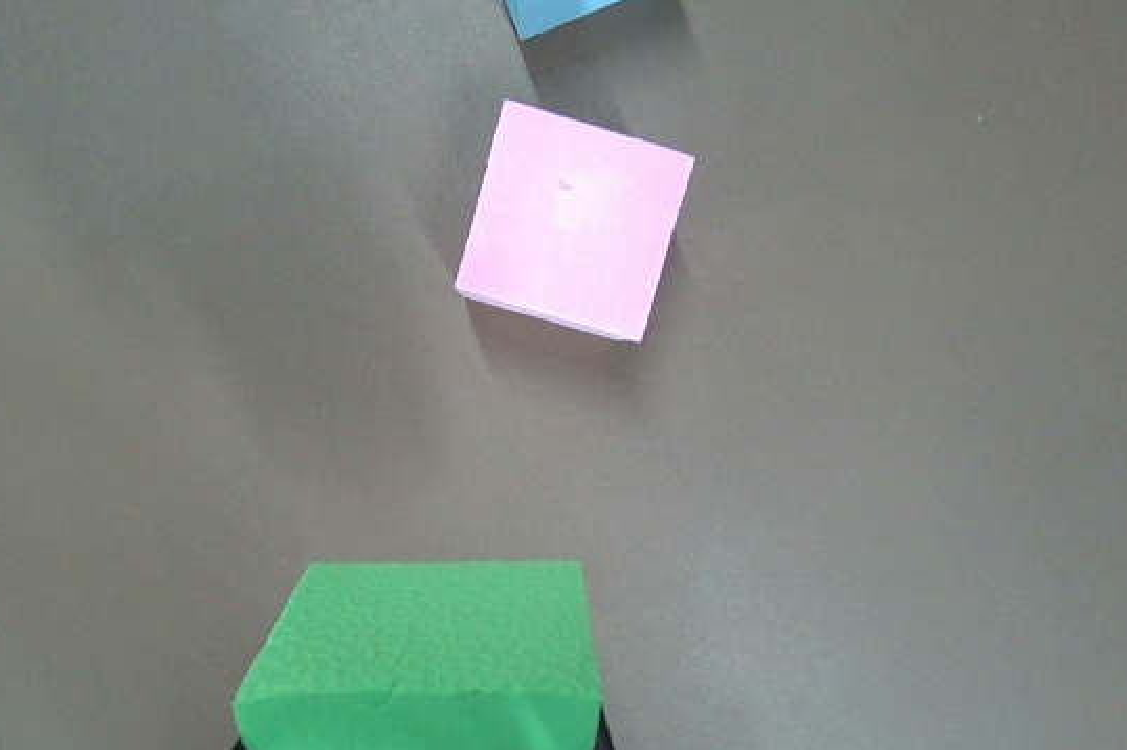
Making a collage where they overlap and the real depth order is kept, which of the green foam or the pink block @ column 581, row 200 goes behind? -> The pink block.
Suppose the image is a map with north at the bottom. Is the pink block @ column 581, row 200 north of the green foam? -> No.
